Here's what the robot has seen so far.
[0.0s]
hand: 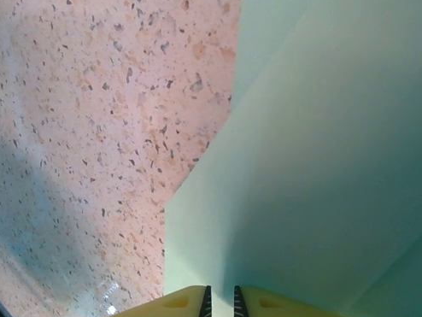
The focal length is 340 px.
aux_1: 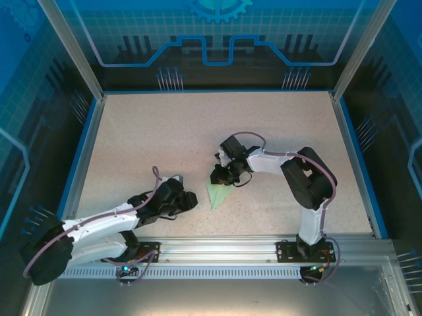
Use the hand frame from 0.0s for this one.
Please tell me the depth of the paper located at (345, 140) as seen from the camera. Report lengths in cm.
6.9cm.
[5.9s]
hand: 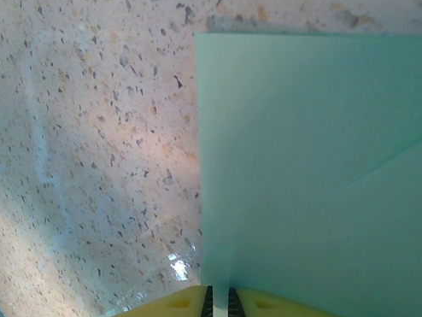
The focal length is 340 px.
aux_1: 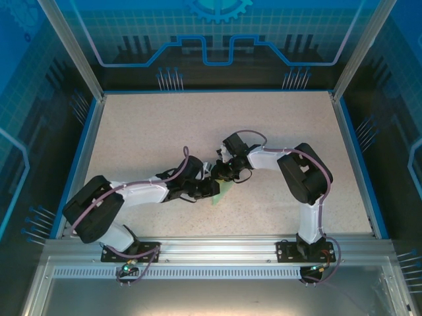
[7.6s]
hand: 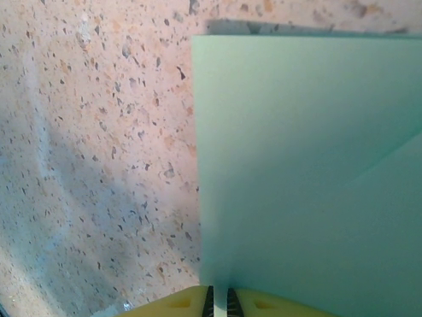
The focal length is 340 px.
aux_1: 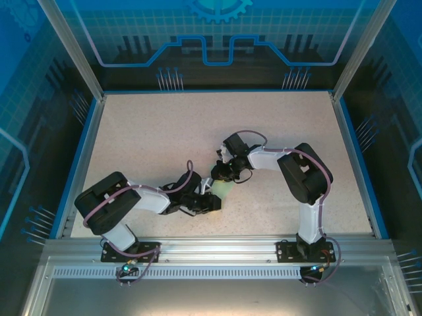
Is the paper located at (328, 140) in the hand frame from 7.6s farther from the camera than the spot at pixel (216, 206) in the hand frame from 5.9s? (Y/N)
N.
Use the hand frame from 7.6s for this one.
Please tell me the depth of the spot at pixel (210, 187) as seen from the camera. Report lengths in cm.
8.5cm.
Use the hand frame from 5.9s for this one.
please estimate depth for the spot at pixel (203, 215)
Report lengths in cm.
9.0cm.
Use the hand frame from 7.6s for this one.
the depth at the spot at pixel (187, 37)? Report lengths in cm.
7.8cm.
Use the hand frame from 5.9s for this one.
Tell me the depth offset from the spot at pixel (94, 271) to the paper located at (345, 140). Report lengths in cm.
-9.0cm.
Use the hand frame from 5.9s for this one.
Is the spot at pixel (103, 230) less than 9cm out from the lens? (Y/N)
N.
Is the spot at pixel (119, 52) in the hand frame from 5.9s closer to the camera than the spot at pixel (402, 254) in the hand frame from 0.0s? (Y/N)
N.
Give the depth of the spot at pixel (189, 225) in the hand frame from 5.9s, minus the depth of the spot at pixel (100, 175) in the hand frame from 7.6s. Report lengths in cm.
-2.8cm.
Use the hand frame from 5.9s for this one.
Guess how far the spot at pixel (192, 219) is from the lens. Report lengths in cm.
9.4cm.
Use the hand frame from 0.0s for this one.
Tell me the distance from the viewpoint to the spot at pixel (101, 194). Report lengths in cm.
13.6cm.
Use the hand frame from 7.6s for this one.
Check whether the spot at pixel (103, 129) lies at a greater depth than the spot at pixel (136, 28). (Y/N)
Y.
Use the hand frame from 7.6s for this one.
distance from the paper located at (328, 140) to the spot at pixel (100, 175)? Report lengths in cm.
8.8cm.
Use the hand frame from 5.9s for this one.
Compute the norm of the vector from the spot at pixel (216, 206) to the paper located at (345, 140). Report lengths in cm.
3.8cm.
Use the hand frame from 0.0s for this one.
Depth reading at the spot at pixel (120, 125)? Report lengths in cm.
11.6cm.
